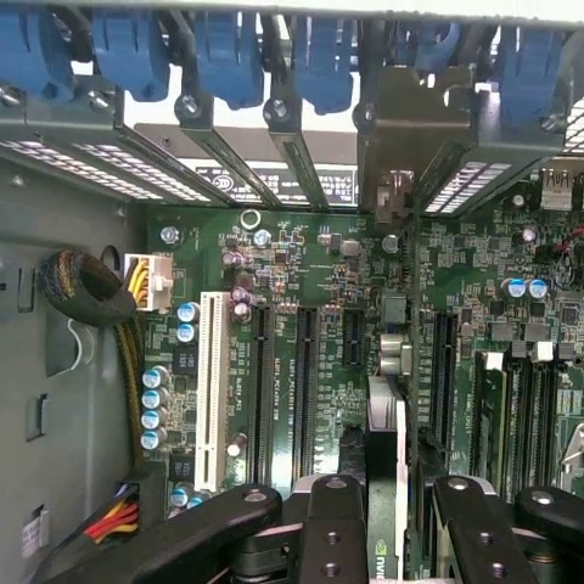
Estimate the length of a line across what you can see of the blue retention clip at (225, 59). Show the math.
Physical size ≈ 1.2 cm
Edges: (198, 62), (258, 56)
Apparent size = √((258 - 198)² + (62 - 56)²) = 60 px
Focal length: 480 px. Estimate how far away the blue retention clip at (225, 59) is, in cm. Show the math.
Distance from the camera = focal length · physical size / apparent size = 480 · 1.2 / 60 = 9.6 cm
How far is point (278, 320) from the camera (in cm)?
21.8
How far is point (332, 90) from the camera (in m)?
0.099
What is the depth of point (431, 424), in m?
0.217
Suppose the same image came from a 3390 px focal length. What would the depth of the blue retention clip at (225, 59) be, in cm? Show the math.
Distance from the camera = focal length · physical size / apparent size = 3390 · 1.2 / 60 = 67.8 cm
